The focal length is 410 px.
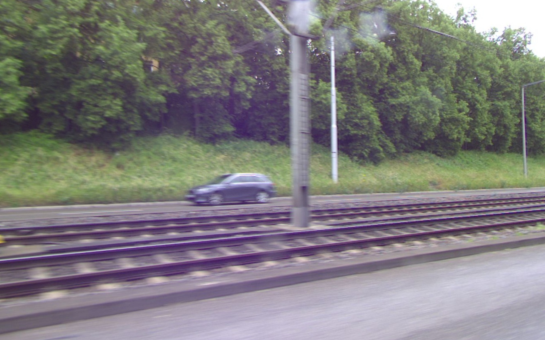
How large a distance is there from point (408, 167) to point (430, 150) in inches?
396

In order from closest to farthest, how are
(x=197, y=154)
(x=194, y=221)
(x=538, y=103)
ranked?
(x=194, y=221)
(x=197, y=154)
(x=538, y=103)

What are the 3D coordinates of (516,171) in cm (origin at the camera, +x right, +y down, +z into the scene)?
(2778, 10, 4902)

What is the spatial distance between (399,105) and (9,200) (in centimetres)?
3165

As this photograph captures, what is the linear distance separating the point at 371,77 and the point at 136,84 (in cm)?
2455

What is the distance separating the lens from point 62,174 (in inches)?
724

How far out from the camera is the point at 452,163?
139 ft

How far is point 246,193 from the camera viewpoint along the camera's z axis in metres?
19.6

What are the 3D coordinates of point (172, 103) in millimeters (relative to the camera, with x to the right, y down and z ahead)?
(-10217, -6496, 41034)

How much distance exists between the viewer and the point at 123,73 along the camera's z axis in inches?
894

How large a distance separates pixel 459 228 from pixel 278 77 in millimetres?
21687

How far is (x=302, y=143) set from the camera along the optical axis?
35.1 ft

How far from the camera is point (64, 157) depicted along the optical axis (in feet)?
64.9

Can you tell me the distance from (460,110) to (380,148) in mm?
11664

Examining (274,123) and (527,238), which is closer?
(527,238)

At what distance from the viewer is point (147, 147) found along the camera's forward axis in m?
24.0

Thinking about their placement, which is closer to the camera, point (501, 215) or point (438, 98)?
point (501, 215)

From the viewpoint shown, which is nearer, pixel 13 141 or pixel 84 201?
pixel 84 201

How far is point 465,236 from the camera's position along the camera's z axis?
8886mm

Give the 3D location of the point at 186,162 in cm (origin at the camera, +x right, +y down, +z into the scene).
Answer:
(-509, -42, 2393)

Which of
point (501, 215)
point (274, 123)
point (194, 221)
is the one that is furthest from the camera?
point (274, 123)

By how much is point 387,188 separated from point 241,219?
72.4 ft

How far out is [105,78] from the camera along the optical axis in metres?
20.9
